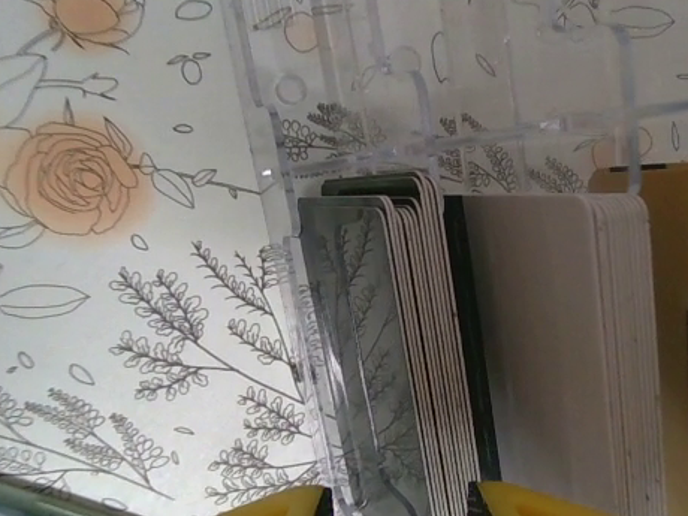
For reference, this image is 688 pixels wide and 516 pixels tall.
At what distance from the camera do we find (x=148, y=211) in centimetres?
14.9

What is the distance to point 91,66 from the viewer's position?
5.61 inches

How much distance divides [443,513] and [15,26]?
14.0 cm

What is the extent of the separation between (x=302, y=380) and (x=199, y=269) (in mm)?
40

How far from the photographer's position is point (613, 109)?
0.160 m

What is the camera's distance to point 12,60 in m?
0.140

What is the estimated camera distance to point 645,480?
0.089 metres

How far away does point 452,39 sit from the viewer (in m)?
0.152

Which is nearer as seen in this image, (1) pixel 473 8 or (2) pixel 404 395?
(2) pixel 404 395

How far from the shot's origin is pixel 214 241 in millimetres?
152

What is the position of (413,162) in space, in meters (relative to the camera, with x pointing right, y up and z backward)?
(0.019, 0.025, -0.155)

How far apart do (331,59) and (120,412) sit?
105 millimetres

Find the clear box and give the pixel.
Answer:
[362, 78]

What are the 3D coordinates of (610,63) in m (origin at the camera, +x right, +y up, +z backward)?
(0.074, 0.054, -0.158)

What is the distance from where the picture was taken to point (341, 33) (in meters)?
0.148

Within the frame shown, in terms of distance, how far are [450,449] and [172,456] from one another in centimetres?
8.6

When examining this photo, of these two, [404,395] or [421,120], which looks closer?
[404,395]
